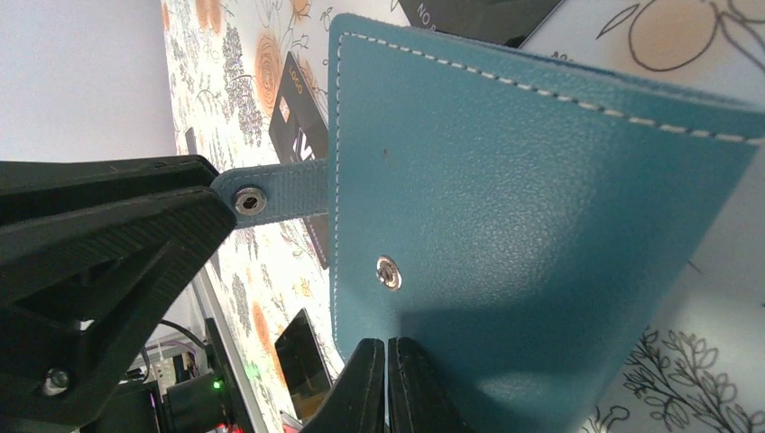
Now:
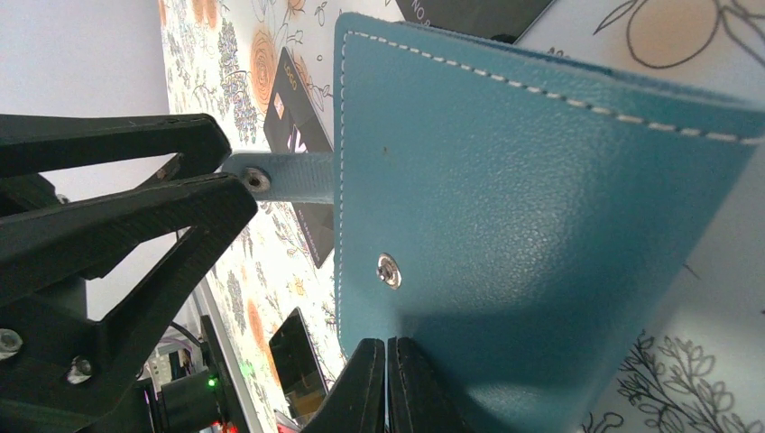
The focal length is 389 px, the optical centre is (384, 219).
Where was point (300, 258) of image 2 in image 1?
[306, 259]
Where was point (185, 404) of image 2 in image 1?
[190, 407]
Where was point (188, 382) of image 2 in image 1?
[192, 384]
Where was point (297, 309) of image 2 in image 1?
[303, 311]
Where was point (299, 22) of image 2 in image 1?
[304, 27]
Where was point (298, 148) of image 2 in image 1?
[303, 151]
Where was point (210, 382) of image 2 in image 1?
[215, 385]
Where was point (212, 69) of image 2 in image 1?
[216, 74]
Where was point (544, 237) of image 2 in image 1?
[551, 235]
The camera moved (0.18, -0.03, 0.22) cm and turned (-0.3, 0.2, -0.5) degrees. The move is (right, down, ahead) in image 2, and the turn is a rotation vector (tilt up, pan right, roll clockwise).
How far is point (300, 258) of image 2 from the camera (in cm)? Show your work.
In image 1: (306, 259)
Lens distortion: small
With the camera's turn undone = (306, 259) rotated by (0.3, -0.2, 0.5) degrees = (304, 256)
Disparity in x = 304 - 300 = 4 px, too small to triangulate
Depth: about 19.5 cm
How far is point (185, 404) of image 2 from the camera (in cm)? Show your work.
In image 1: (190, 407)
Lens distortion: small
With the camera's turn undone = (190, 407) rotated by (0.3, -0.2, 0.5) degrees = (187, 403)
Disparity in x = 187 - 185 = 2 px, too small to triangulate
Depth: about 41.9 cm
